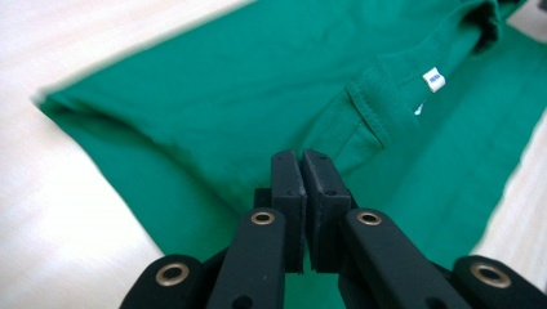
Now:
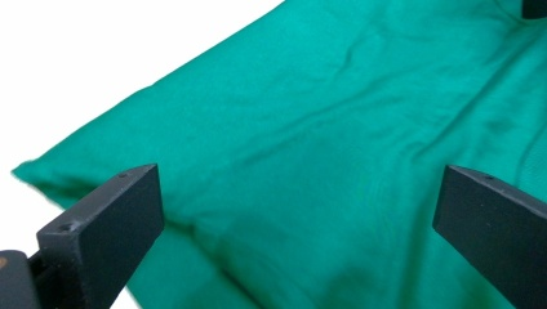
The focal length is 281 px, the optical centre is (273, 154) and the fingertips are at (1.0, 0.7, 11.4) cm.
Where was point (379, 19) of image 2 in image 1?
[355, 11]
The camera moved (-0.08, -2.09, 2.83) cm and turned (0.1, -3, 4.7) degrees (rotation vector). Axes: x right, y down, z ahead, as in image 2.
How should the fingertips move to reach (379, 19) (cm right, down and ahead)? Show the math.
Match in image 1: (355, 11)
Lens distortion: small, but the shift is too small to rely on once the turn is undone
Estimated depth ≈ 21.4 cm
Right of the camera ≈ 8.2 cm
Down from the camera ≈ -10.4 cm
From the fingertips = (right, down, depth) - fingertips = (8.2, -10.4, 21.4) - (1.0, 0.7, 11.4) = (7.2, -11.1, 10.0) cm
If I closed now, would that point be between the fingertips? no
